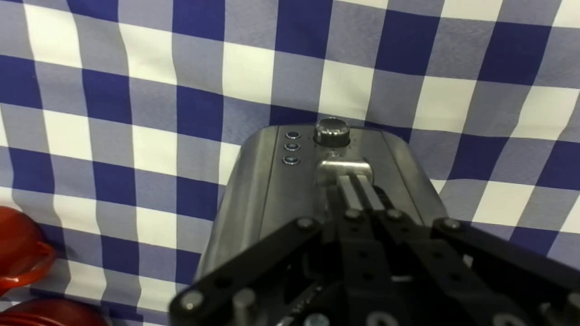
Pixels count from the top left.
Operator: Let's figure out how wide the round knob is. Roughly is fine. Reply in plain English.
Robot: The real-world width of the round knob is close to 23 mm.
